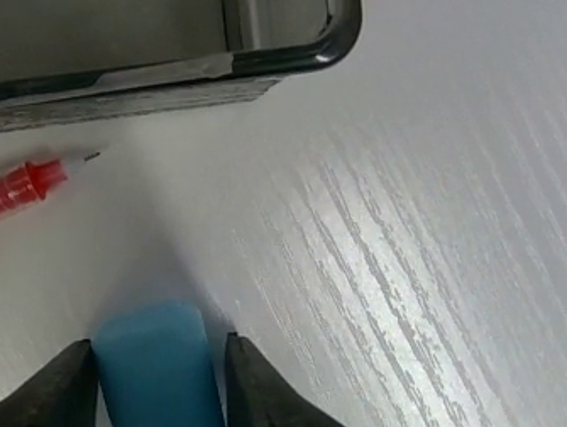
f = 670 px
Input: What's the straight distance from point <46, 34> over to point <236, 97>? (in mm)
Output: Approx. 44 millimetres.
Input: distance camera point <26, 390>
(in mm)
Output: Approx. 101 millimetres.
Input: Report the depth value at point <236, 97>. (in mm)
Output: Approx. 131 millimetres.
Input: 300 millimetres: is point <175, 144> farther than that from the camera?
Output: No.
